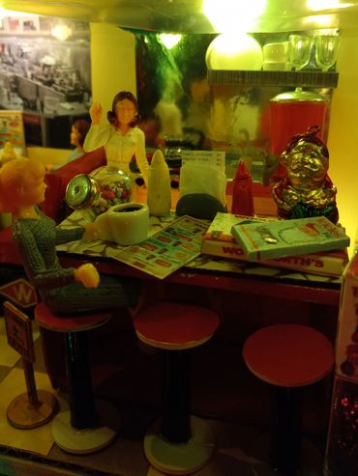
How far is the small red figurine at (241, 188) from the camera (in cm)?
26.0
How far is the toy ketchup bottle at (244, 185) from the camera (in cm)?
26.0
